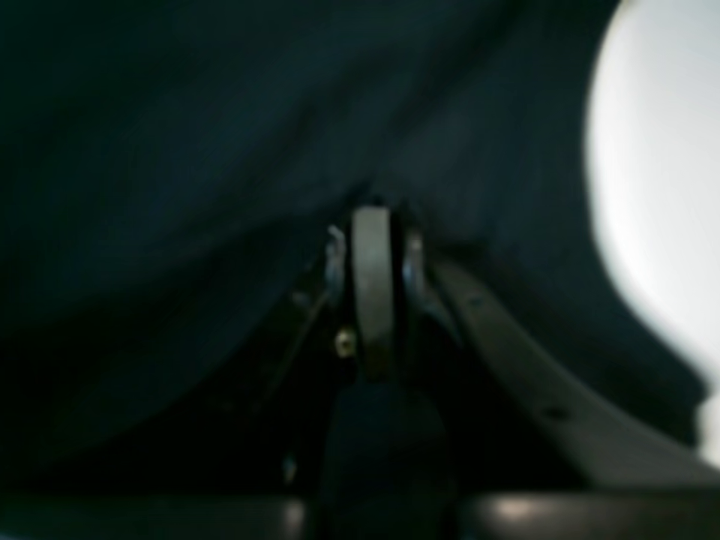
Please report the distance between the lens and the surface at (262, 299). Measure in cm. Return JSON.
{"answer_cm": 12.8}

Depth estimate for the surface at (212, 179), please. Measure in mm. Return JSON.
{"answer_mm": 130}

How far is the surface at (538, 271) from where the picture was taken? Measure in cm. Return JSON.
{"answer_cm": 13.1}

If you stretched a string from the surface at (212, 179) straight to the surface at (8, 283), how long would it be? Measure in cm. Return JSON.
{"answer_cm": 6.4}

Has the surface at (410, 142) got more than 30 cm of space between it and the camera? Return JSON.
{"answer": false}

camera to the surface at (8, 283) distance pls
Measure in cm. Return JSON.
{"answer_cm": 12.4}

